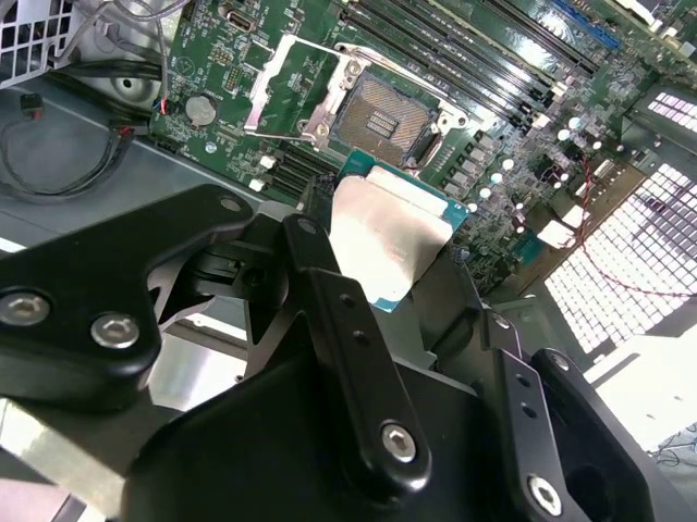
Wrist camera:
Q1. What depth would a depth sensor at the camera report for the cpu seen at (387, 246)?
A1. ~6.1 in

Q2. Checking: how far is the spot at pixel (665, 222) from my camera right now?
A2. ~10.1 in

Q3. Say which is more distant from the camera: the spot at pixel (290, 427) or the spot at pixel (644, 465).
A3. the spot at pixel (644, 465)

